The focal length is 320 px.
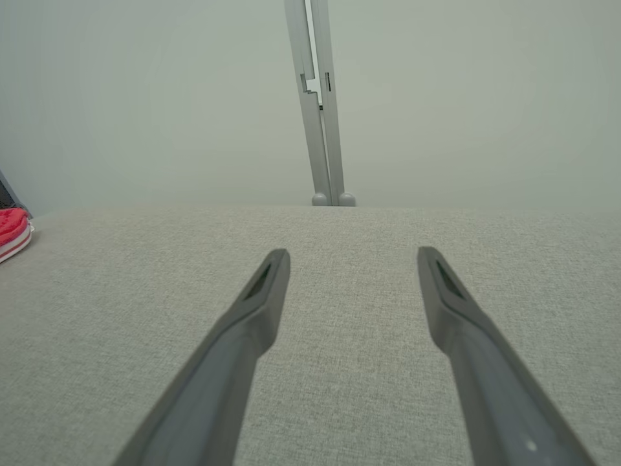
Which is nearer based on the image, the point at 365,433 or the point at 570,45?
the point at 365,433

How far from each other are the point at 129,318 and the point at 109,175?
30.96 inches

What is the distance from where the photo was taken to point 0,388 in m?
0.247

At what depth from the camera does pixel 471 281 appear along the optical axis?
0.261 meters

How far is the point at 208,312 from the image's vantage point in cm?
27.4

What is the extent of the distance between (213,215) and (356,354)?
303mm

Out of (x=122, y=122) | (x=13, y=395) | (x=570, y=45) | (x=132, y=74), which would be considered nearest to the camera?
(x=13, y=395)

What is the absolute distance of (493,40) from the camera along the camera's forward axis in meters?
0.514

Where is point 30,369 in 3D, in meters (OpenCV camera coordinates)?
(-0.216, 0.105, 0.257)

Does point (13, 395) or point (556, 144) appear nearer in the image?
point (13, 395)

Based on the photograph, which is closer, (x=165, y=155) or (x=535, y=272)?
(x=535, y=272)

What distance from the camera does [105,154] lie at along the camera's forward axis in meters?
0.888

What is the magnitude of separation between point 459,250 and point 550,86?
456mm

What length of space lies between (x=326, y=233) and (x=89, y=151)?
0.841 metres

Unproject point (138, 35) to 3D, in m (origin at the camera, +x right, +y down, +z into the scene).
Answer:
(-0.362, -0.416, 0.690)

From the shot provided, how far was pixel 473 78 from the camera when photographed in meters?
0.553

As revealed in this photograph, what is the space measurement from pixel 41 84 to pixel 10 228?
604 mm

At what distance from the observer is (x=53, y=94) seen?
83.1 cm

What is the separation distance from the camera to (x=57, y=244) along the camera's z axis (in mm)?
441

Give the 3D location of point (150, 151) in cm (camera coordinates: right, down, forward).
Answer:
(-40.3, -20.5, 84.3)

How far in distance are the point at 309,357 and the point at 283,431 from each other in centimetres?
4.9

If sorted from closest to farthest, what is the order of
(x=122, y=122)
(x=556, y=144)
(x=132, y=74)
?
(x=556, y=144) → (x=132, y=74) → (x=122, y=122)

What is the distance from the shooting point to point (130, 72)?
29.11 inches
